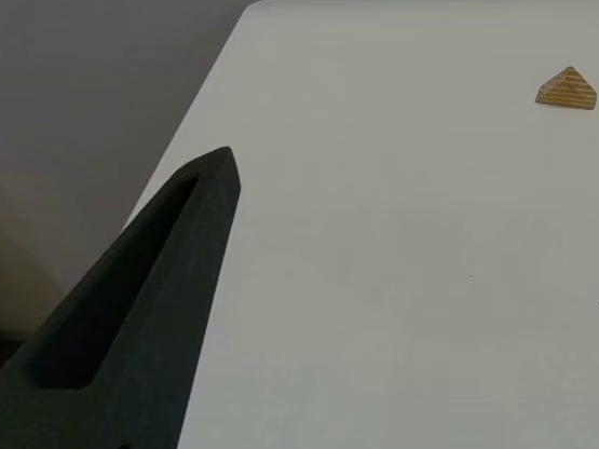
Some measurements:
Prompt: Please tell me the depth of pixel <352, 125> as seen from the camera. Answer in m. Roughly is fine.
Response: 0.56 m

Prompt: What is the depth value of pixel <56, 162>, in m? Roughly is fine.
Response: 1.02 m

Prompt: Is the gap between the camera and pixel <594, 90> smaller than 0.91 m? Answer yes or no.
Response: yes

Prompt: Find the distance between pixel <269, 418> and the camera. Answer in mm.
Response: 375 mm

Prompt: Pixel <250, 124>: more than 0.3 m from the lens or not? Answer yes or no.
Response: yes

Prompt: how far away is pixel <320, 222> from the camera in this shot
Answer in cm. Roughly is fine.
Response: 48 cm

